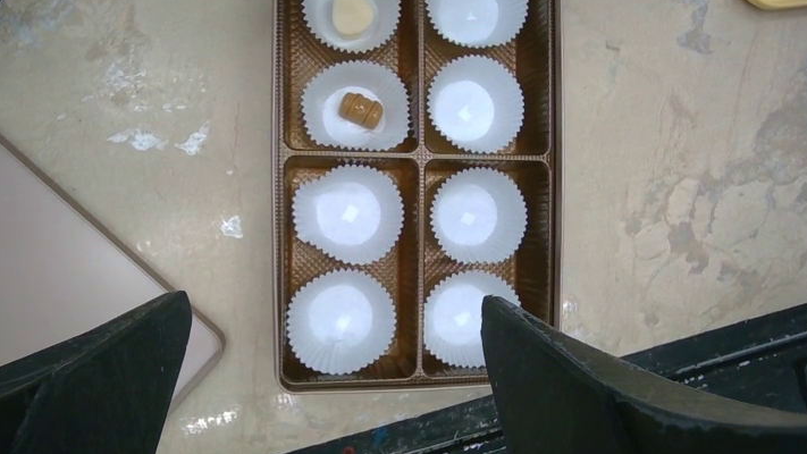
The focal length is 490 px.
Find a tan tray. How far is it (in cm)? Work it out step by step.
Position in the image: (427, 159)
Edges: (272, 170), (557, 170)
Size in the image = 557 - 272 = 285 px
Physical size ≈ 20.1 cm
Distance = focal length * physical size / size in the image = 490 * 20.1 / 285 = 34.6 cm
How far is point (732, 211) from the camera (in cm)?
42.1
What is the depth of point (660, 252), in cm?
41.4
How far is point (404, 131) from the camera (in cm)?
35.1
